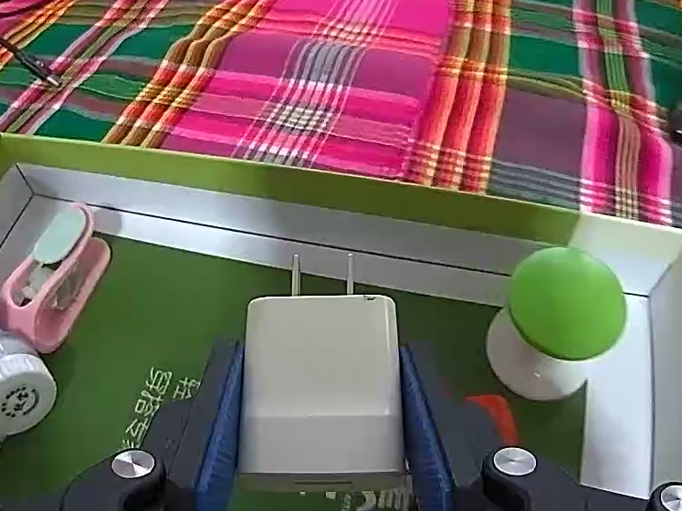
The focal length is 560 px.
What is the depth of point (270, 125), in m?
0.226
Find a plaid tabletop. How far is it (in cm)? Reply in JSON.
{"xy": [349, 61], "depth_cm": 24.3}
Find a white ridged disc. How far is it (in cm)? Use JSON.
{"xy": [9, 396], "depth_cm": 13.5}
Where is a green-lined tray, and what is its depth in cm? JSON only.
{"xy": [283, 188], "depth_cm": 16.8}
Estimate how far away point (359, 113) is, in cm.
22.7
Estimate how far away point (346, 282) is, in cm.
17.5
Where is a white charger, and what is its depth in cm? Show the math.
Location: (323, 390)
Edges: (245, 372), (398, 372)
Apparent size = 398 - 245 = 153 px
Real size ≈ 3.0 cm
Depth = focal length × real size / apparent size = 560 × 3.0 / 153 = 11.0 cm
